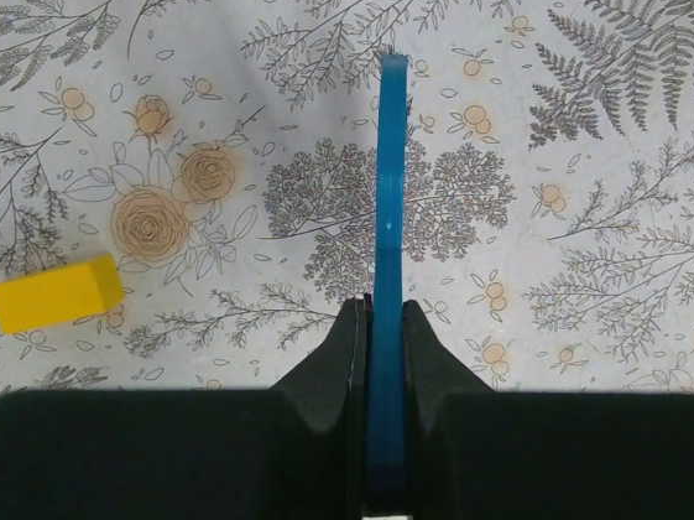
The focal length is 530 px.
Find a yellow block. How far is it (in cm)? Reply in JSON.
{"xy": [55, 292], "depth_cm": 25.1}
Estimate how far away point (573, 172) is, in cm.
29.0
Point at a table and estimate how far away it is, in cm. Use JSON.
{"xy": [636, 258], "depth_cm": 30.1}
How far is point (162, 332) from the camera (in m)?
0.284
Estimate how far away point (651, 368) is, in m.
0.313
